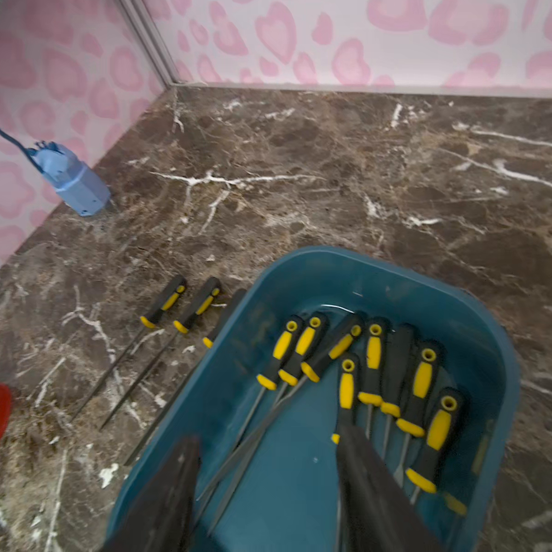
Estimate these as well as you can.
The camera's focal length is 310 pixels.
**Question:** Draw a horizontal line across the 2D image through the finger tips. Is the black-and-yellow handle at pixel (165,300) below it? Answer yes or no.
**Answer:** no

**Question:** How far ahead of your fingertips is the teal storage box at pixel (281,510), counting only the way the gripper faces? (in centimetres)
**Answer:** 6.3

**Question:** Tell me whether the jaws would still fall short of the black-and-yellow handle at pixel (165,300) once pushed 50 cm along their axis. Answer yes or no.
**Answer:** no

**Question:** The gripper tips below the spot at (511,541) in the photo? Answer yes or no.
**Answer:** no

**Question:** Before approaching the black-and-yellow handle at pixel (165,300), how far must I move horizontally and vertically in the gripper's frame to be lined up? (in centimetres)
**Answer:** left by 10.6; down by 8.0

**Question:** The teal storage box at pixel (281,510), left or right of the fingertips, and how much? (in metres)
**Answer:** right by 0.011

